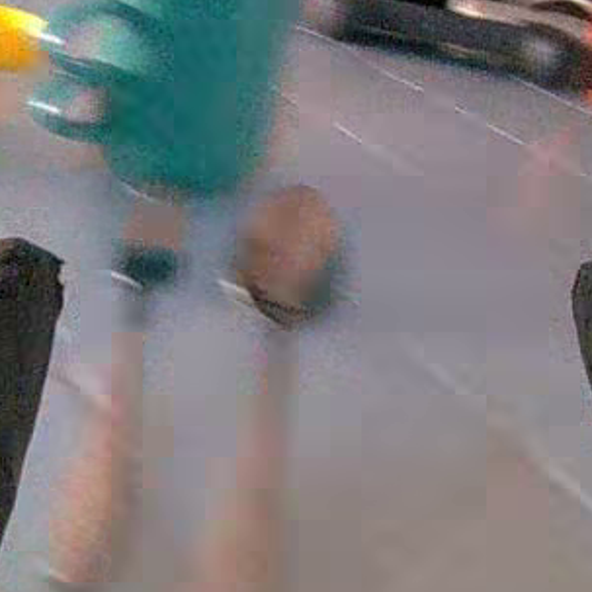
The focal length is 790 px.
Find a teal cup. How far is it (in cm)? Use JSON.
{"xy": [190, 22], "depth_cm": 28.3}
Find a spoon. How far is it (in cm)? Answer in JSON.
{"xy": [290, 247], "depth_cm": 28.2}
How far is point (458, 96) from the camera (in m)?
0.54
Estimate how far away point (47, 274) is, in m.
0.10
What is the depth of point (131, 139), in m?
0.31
